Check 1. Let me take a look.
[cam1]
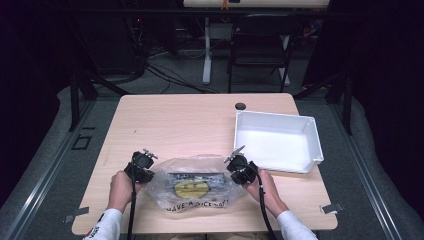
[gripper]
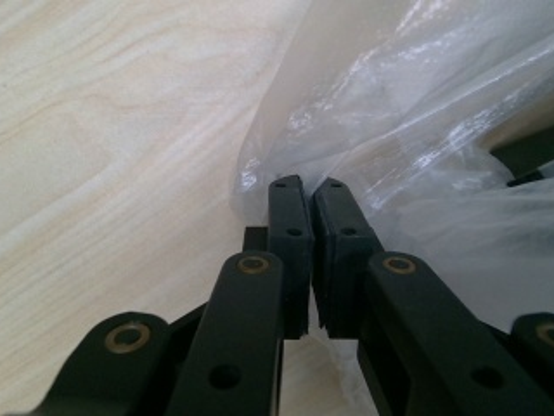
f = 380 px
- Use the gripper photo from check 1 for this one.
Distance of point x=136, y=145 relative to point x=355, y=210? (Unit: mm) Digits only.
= 77
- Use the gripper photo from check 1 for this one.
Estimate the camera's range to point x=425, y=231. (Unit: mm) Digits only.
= 106
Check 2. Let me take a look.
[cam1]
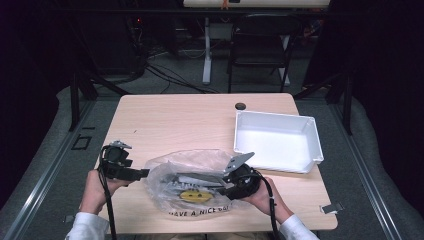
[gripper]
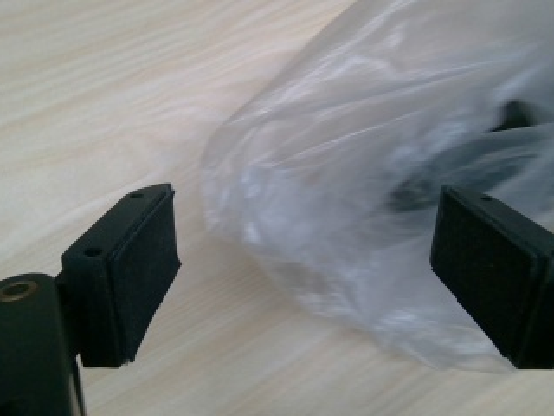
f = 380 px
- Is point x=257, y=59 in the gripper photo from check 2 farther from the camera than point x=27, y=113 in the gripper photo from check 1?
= Yes
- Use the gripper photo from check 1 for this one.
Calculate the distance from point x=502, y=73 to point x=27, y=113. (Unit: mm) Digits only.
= 151
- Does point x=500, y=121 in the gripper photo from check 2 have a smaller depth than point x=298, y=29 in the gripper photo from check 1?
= No
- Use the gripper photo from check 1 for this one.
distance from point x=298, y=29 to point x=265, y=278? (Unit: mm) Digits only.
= 82
